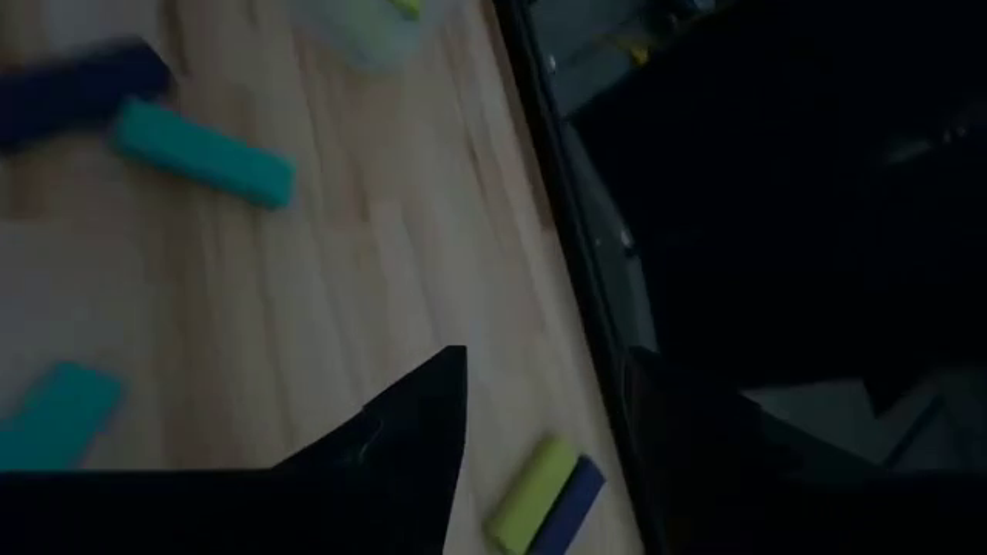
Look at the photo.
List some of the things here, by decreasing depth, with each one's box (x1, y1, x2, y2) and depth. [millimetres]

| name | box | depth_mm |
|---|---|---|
| translucent plastic container | [288, 0, 463, 71] | 333 |
| dark blue block | [529, 456, 606, 555] | 303 |
| yellow block | [486, 438, 578, 555] | 293 |
| teal block | [114, 99, 295, 208] | 225 |
| dark blue block | [0, 39, 173, 154] | 204 |
| teal block | [0, 362, 123, 472] | 182 |

